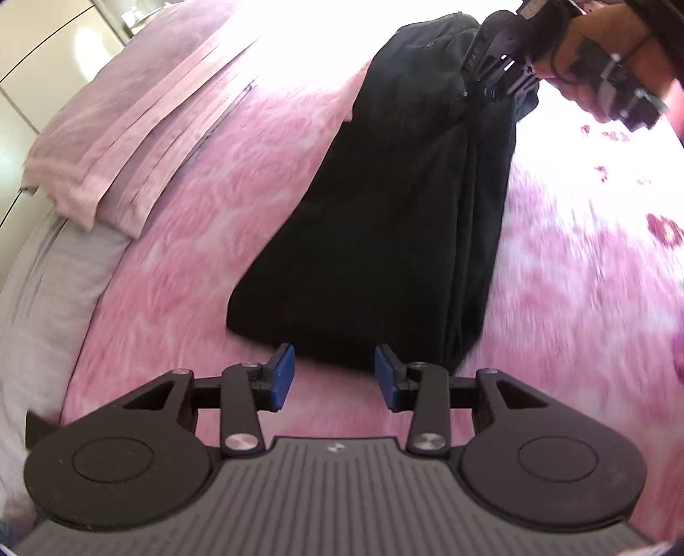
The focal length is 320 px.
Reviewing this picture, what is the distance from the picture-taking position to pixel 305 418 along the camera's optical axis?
213mm

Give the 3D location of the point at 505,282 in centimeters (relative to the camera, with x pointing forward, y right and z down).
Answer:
(22.1, 12.5, 0.0)

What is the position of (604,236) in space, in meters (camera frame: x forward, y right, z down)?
(0.201, 0.223, -0.039)

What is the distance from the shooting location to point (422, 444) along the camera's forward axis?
63mm

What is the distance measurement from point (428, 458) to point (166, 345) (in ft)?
1.03

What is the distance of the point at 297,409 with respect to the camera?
21.9 cm

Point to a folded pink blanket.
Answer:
[128,128]

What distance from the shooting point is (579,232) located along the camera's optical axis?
0.21m

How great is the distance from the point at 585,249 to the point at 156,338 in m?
0.42

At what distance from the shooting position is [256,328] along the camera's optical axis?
0.26 metres

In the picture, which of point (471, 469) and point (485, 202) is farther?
point (485, 202)

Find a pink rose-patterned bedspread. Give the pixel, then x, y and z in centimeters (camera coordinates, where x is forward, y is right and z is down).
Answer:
(205,240), at (36.0, -16.0, -5.1)

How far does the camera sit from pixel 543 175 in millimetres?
252

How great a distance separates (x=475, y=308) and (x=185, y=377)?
0.18 meters

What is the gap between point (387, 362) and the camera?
0.390 feet

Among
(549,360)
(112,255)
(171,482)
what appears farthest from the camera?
(112,255)

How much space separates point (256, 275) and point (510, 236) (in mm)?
222

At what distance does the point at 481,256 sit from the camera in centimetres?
22.0

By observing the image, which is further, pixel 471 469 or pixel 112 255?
pixel 112 255
